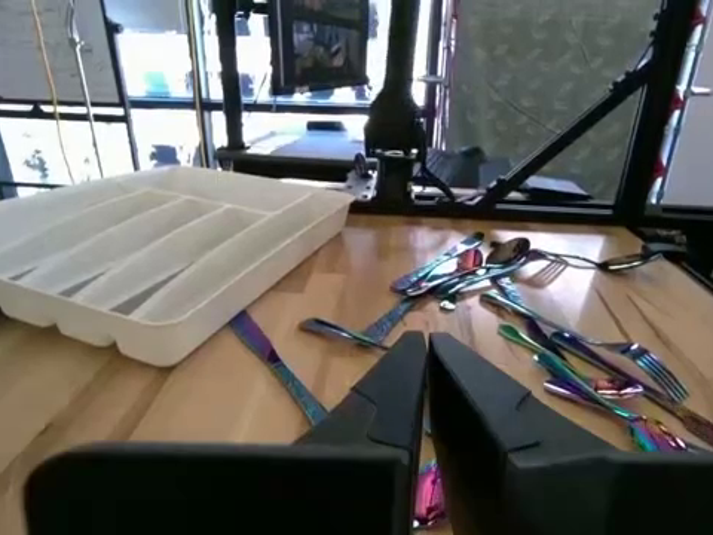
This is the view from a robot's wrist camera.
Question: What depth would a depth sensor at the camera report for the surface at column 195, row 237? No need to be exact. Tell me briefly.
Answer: Somewhere near 21 in.

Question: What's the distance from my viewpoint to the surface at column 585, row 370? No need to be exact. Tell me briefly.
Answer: It's about 15 in away.

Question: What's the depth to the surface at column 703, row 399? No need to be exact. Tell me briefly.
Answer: 14 in from the camera.

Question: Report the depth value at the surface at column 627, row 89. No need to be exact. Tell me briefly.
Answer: It's roughly 26 in from the lens.

